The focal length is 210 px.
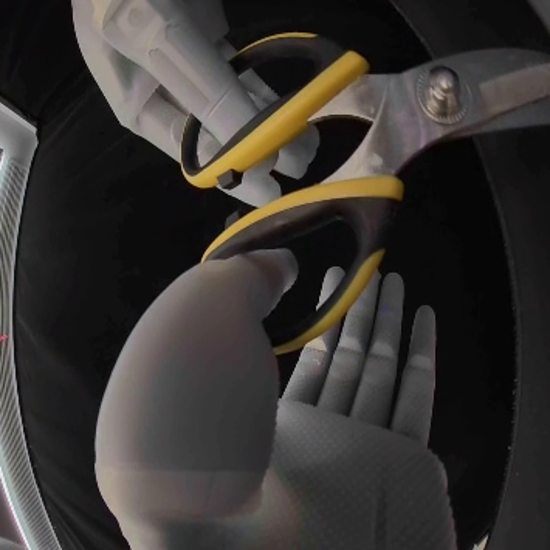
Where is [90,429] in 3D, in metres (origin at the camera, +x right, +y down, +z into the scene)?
(-0.562, 0.363, 0.414)

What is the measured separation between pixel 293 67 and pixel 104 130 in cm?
65.7

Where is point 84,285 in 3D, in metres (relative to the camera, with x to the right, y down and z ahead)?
(-0.569, 0.010, 0.475)

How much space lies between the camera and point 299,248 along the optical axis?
0.419 m

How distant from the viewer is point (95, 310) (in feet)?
1.498

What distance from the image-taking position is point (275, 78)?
474 mm

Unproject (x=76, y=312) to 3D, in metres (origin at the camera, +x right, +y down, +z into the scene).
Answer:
(-0.610, 0.075, 0.470)

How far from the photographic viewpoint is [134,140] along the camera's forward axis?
20.19 inches

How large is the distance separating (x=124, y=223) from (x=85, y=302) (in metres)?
0.231

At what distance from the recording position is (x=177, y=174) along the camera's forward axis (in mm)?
470

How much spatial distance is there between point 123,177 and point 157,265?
0.278 metres

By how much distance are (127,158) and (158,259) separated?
30.9 cm

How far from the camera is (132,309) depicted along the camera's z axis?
0.437 metres

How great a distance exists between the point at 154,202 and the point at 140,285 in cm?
17.0

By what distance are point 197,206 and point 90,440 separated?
2.155 ft

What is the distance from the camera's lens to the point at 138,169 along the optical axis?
49.1 centimetres

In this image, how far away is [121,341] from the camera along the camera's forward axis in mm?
442

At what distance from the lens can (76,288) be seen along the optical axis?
0.480m
